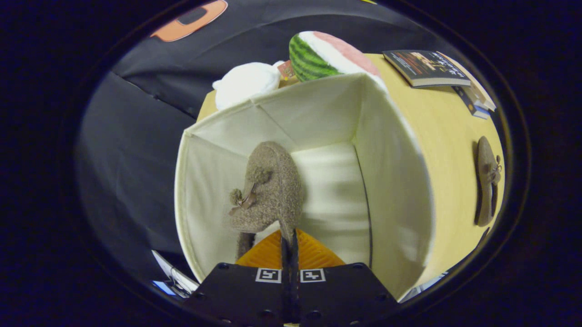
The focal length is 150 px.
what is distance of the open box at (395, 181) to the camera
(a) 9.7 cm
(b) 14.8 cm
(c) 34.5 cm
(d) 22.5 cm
a

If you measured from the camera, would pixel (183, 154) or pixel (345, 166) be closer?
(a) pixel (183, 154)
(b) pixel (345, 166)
a

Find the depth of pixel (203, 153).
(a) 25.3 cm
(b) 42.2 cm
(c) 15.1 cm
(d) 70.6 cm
c

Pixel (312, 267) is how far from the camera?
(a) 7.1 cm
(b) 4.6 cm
a

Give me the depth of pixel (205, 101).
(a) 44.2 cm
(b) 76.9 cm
a

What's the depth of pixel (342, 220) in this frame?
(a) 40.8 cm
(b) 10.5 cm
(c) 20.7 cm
c

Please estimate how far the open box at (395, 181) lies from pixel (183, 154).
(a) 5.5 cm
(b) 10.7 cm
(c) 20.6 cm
c

